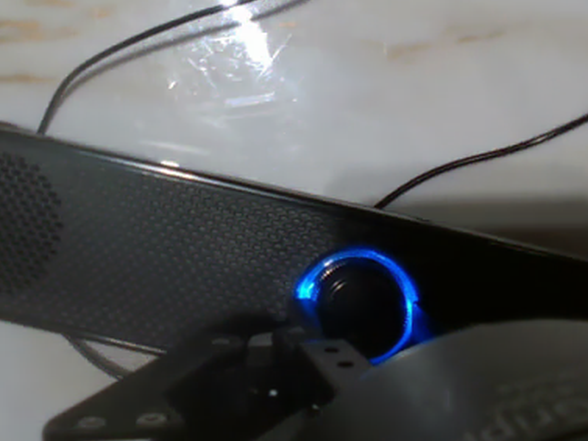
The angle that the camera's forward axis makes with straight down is 8 degrees.
